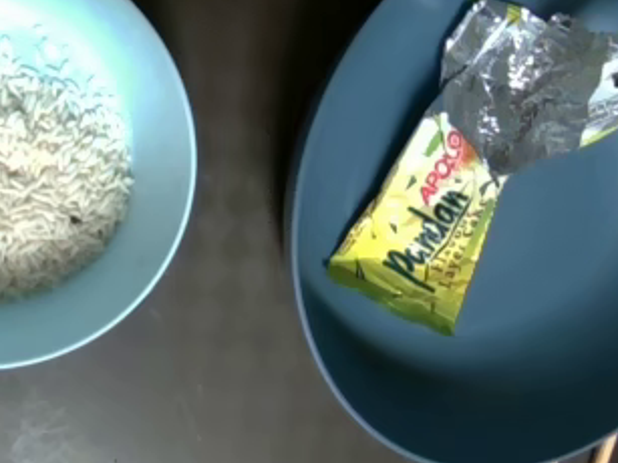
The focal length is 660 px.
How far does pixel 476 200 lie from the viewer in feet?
0.888

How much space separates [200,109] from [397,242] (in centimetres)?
9.3

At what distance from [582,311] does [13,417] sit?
245 millimetres

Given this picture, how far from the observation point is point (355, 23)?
0.839ft

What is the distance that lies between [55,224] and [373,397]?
0.134 meters

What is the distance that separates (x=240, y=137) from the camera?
0.804 feet

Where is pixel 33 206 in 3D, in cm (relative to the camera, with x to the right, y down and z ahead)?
(-9.1, -0.9, 20.7)

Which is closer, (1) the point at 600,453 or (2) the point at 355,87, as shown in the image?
(2) the point at 355,87

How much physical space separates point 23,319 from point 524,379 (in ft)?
0.693

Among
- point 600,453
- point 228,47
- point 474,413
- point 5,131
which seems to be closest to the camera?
point 5,131

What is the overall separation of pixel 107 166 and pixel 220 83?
5.2 centimetres

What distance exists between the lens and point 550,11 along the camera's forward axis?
0.901 ft

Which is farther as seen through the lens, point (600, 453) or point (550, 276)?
point (600, 453)

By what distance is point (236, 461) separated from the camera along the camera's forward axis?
0.886ft

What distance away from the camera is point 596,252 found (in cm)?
31.0

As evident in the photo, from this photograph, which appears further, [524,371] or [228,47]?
[524,371]

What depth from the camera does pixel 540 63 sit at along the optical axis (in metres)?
0.265

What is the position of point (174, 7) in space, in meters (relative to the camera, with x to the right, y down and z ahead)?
(-0.047, -0.078, 0.228)

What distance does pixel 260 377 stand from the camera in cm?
26.7

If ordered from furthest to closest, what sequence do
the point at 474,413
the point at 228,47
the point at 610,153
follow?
the point at 610,153 → the point at 474,413 → the point at 228,47

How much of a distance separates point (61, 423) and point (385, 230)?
0.480 feet

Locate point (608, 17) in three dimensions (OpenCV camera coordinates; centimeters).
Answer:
(11.2, -8.1, 27.5)

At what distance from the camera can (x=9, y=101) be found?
0.664 ft
